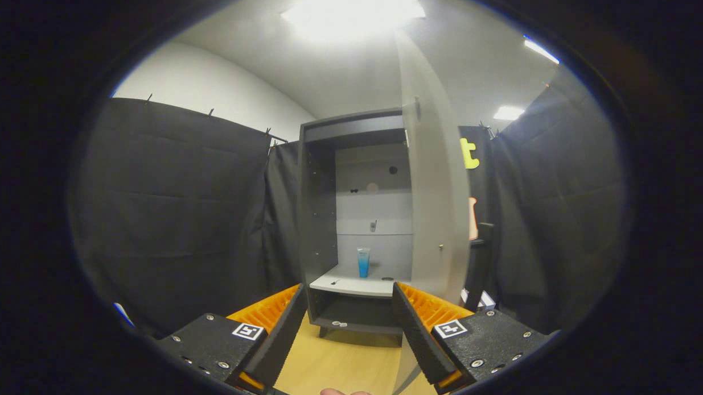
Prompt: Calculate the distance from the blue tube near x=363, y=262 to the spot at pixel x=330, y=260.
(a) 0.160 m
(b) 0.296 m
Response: a

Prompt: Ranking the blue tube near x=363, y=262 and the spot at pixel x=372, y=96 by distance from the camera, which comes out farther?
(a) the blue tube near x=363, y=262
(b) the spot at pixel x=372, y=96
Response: b

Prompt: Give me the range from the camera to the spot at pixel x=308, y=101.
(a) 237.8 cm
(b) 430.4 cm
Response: a

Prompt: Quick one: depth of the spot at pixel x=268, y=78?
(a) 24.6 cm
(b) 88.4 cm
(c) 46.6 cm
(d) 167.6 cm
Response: d

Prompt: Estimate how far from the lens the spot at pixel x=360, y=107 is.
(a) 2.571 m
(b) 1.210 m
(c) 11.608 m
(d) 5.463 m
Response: a

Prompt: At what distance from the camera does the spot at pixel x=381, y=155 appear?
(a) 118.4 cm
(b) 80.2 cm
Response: b

